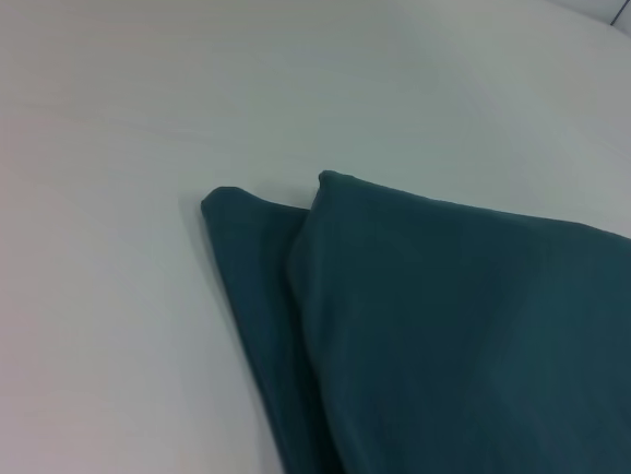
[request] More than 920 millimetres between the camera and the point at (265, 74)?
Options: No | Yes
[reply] No
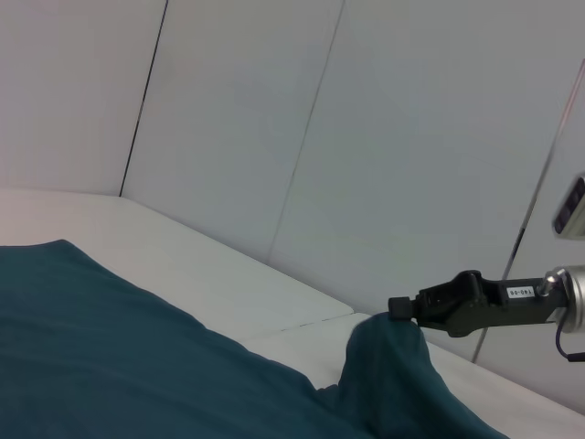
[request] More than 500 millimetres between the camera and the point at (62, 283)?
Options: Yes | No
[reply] Yes
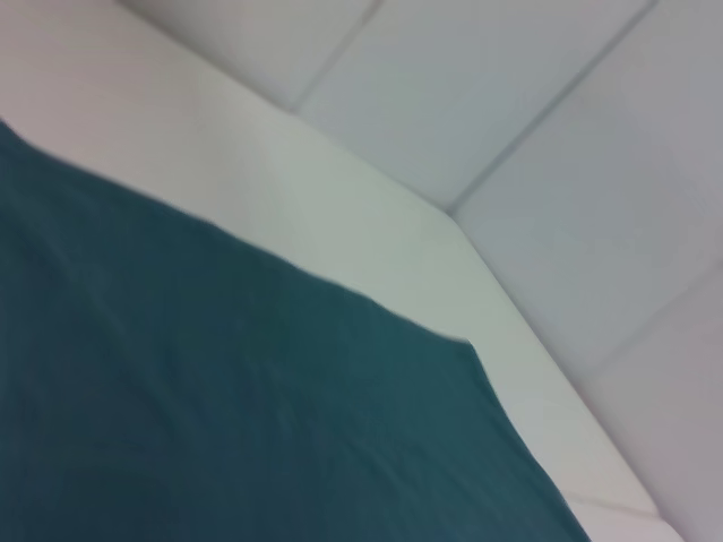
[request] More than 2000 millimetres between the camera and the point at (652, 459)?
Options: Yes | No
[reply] No
